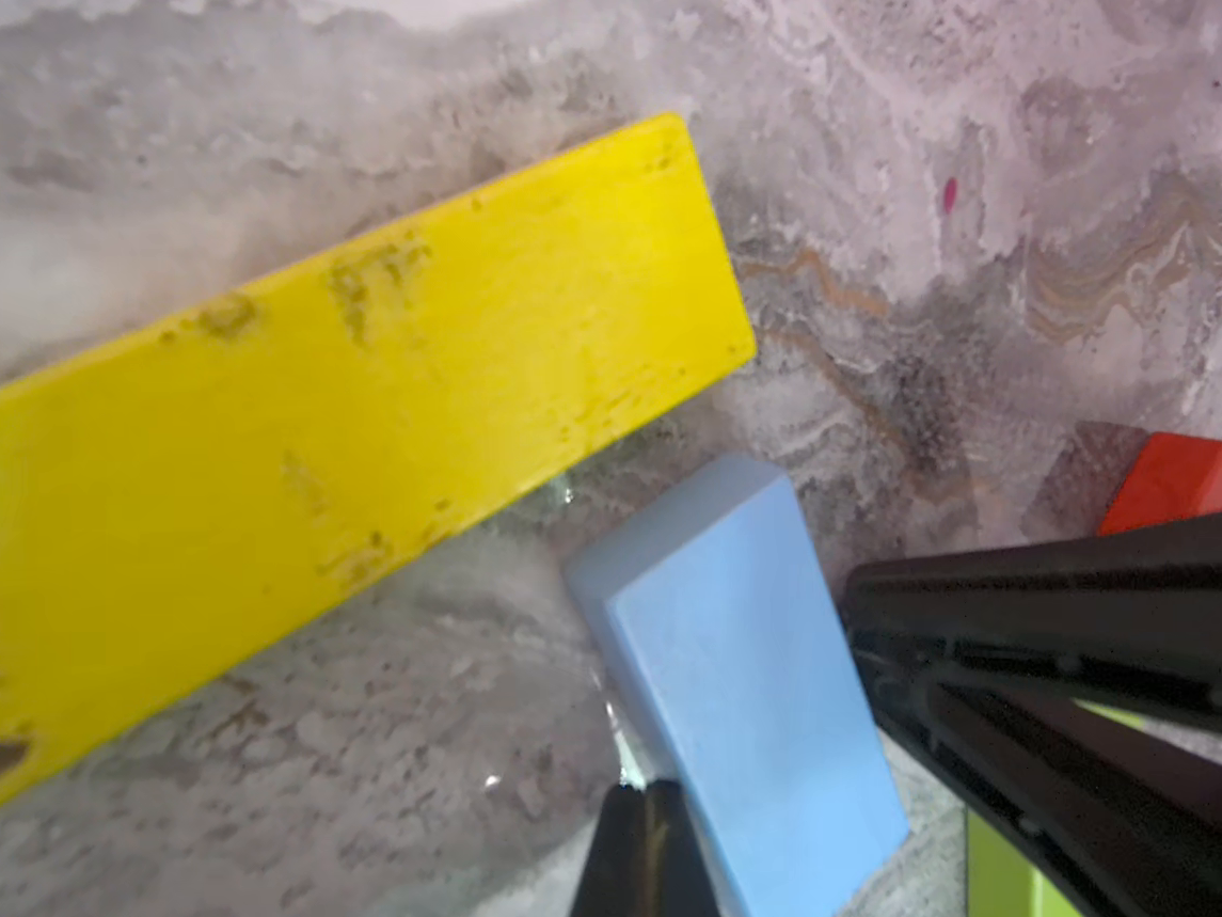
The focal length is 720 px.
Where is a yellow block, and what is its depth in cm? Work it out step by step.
Location: (8, 575)
Opposite edges: (155, 324), (287, 632)
Span in the image = sqrt((287 - 155)**2 + (632 - 324)**2) = 335 px
Physical span ~ 2.8 cm
Depth = focal length * physical span / span in the image = 720 * 2.8 / 335 = 6.0 cm
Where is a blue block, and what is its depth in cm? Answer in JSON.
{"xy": [698, 589], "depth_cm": 8.6}
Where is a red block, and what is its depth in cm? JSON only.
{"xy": [1189, 478], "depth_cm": 13.9}
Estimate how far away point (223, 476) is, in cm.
6.3
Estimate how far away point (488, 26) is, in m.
0.08
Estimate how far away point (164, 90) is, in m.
0.07
